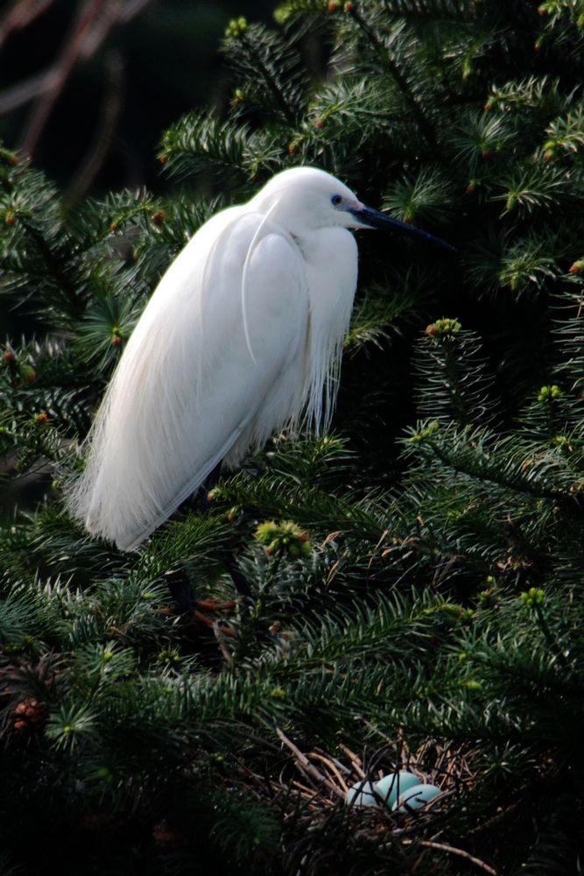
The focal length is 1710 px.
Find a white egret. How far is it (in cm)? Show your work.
Position in the image: (227, 351)
Edges: (93, 533), (348, 188)
Size in the image = √((348 − 93)² + (533 − 188)²) = 429 px
Physical size ≈ 36.3 cm
Distance from the camera = focal length × physical size / size in the image = 1710 × 36.3 / 429 = 144.7 cm
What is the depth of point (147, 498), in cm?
141.1
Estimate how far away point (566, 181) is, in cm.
123.2
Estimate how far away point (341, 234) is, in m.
1.446
